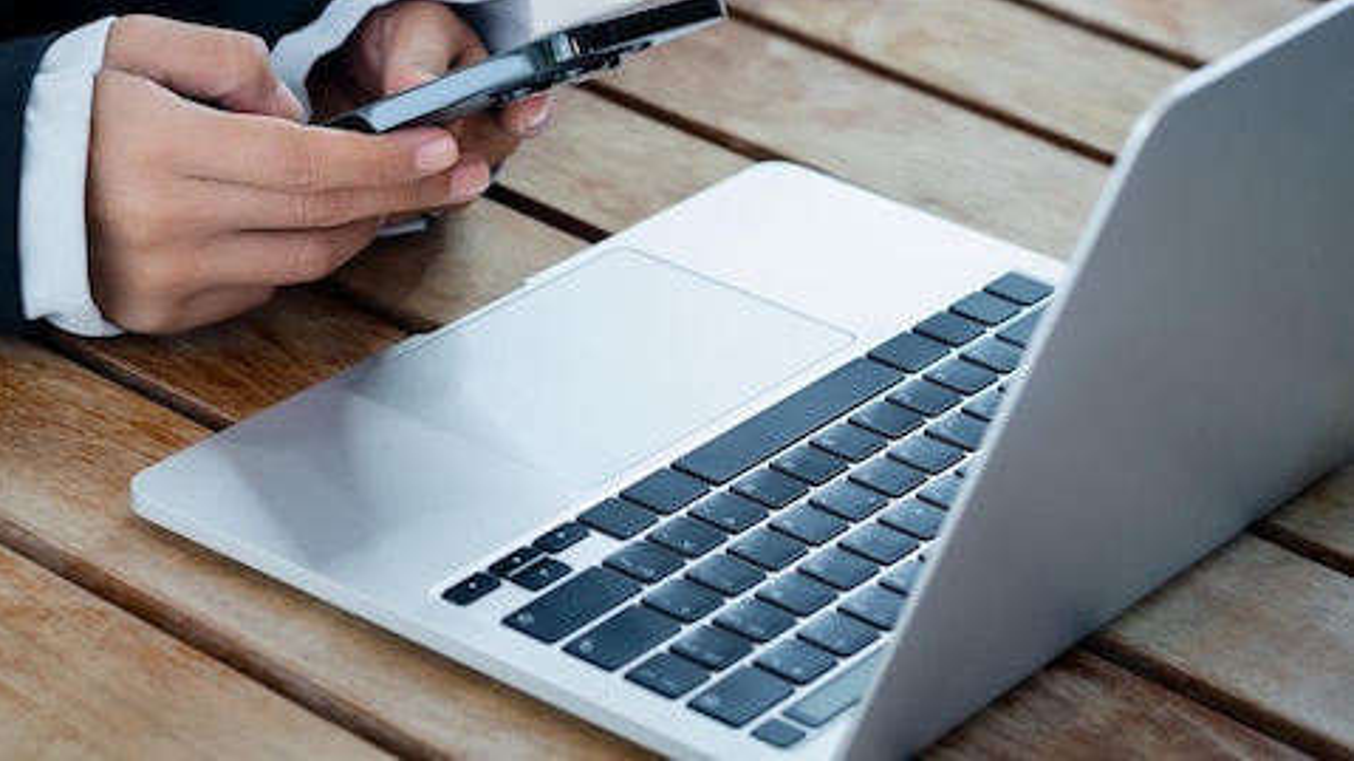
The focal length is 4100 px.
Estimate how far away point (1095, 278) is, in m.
0.990
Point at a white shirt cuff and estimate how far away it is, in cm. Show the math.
Location: (60, 185)
Endpoints: (55, 326), (69, 32)
Size in the image = sqrt((69 - 55)^2 + (326 - 32)^2) = 294 px
Real size ≈ 8.8 cm
Distance from the camera = focal length * real size / size in the image = 4100 * 8.8 / 294 = 122.7 cm
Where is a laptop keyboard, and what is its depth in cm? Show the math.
Location: (778, 533)
Endpoints: (592, 663), (1050, 289)
Size in the image = sqrt((1050 - 592)^2 + (663 - 289)^2) = 591 px
Real size ≈ 16.2 cm
Distance from the camera = focal length * real size / size in the image = 4100 * 16.2 / 591 = 112.4 cm
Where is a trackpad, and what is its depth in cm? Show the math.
Location: (597, 363)
Endpoints: (354, 391), (846, 335)
Size in the image = sqrt((846 - 354)^2 + (391 - 335)^2) = 495 px
Real size ≈ 14.9 cm
Distance from the camera = focal length * real size / size in the image = 4100 * 14.9 / 495 = 123.4 cm
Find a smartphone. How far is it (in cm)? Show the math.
Location: (538, 63)
Endpoints: (329, 125), (725, 4)
Size in the image = sqrt((725 - 329)^2 + (125 - 4)^2) = 414 px
Real size ≈ 12.5 cm
Distance from the camera = focal length * real size / size in the image = 4100 * 12.5 / 414 = 123.8 cm
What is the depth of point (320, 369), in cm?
124.7
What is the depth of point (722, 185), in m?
1.372
